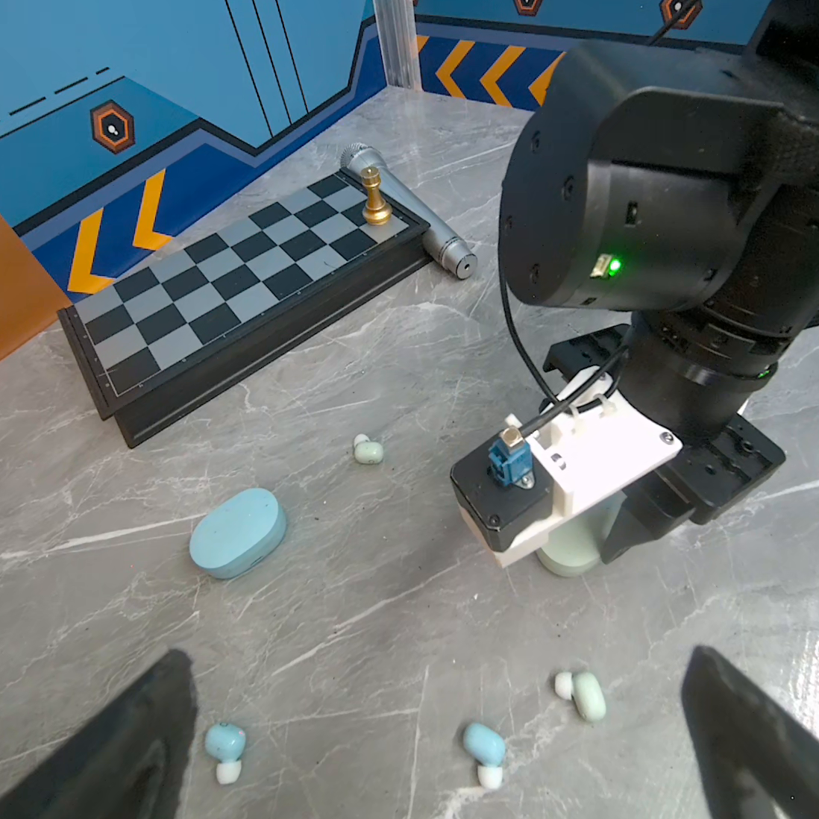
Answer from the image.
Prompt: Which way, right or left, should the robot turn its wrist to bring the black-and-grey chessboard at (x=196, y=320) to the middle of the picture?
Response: Left

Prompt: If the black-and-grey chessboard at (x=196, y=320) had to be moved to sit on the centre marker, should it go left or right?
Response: Right

